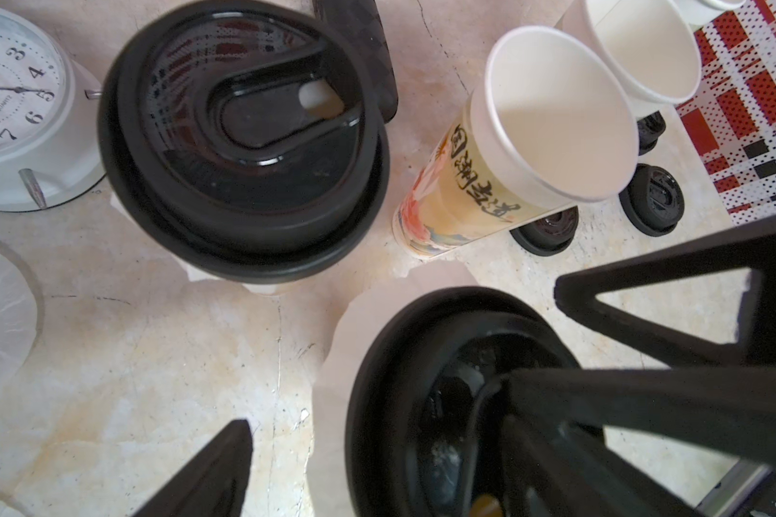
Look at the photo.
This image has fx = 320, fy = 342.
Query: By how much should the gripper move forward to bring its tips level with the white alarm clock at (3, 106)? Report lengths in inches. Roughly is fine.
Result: The white alarm clock at (3, 106) is 6 in ahead.
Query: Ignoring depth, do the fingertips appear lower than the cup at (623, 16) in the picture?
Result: Yes.
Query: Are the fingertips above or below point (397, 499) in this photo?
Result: The fingertips appear above point (397, 499) in the photo.
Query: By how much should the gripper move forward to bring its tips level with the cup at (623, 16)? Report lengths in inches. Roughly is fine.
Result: The cup at (623, 16) is 8 in ahead.
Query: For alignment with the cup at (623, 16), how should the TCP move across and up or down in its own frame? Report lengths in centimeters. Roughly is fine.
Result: The sideways and vertical offset from the gripper's axis to the cup at (623, 16) is 16 cm right and 12 cm up.
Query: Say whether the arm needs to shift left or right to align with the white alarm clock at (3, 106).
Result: Left, judging by the image.
